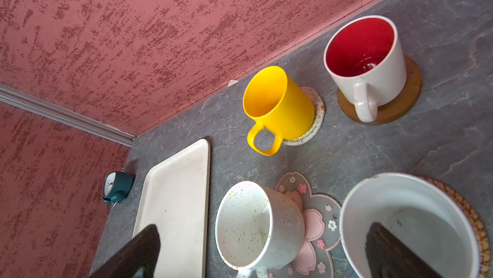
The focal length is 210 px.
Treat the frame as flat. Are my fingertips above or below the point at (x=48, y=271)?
above
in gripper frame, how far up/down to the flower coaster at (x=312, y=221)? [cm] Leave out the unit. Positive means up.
-16.6
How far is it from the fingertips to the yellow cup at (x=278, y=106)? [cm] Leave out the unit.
20.1
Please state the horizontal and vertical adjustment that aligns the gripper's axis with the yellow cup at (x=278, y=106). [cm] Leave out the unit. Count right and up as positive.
(2.9, -2.9)
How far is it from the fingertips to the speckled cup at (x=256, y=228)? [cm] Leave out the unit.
25.6
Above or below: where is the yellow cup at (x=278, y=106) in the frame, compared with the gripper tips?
above
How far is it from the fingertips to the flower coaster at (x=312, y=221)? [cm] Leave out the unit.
23.0
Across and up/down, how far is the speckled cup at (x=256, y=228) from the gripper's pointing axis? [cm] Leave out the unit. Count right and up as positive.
(-0.3, -20.2)
